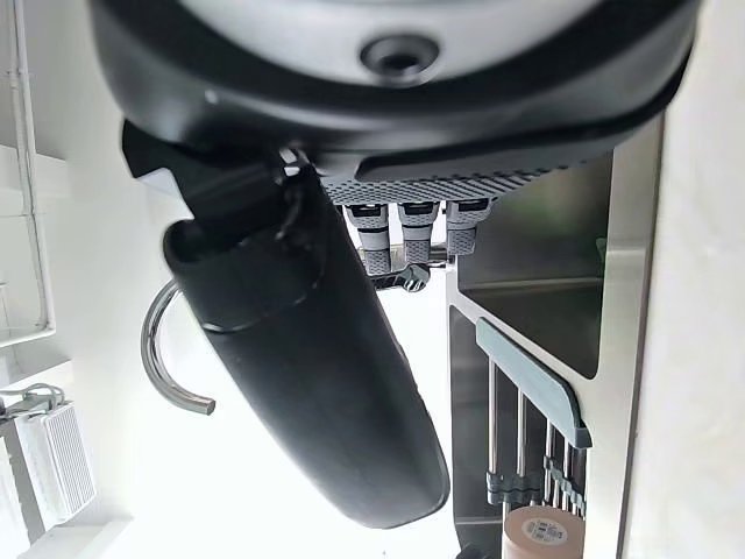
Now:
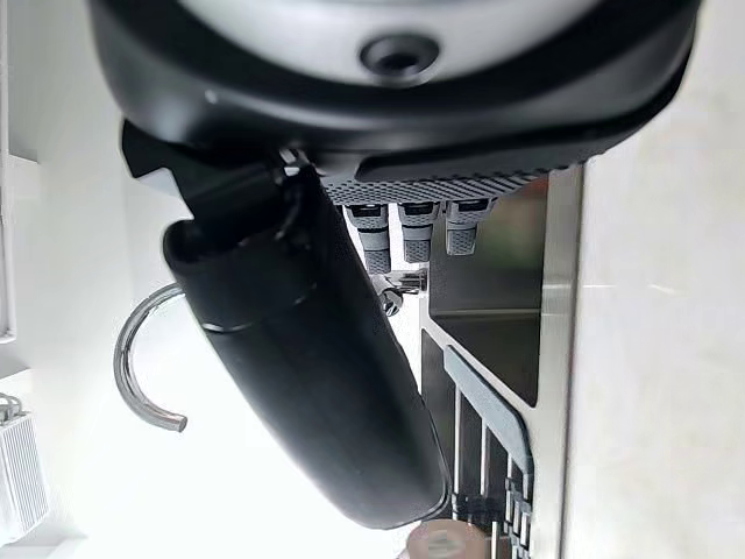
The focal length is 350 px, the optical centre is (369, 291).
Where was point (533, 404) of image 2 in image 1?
[591, 375]
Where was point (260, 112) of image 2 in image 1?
on the gripper
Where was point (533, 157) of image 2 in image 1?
on the gripper
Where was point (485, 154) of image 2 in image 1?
on the gripper
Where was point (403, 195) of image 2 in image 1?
on the gripper
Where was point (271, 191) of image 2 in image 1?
on the gripper
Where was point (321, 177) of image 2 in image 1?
on the gripper
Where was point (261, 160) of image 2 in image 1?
on the gripper
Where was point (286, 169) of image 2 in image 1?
on the gripper
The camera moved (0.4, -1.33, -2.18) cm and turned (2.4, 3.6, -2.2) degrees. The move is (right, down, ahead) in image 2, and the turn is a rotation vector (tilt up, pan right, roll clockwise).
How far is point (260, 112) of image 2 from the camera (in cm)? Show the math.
Same point in image 1: it moves with the camera, so can't triangulate
Depth ≈ 5.2 cm
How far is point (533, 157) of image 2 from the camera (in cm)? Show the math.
Same point in image 1: it moves with the camera, so can't triangulate
Depth ≈ 6.2 cm
